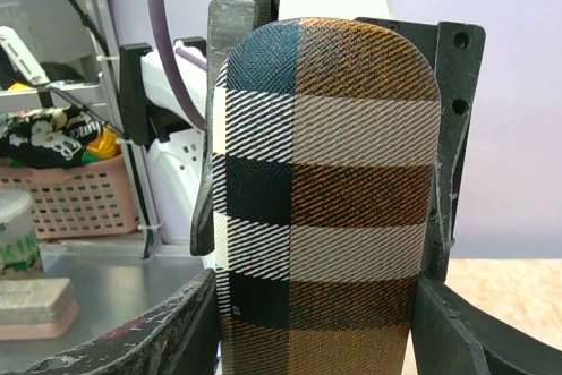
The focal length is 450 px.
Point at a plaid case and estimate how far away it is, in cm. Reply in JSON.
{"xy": [325, 112], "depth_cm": 10.5}
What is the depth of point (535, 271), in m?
0.789
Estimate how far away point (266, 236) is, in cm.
11.4
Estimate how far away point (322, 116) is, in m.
0.105
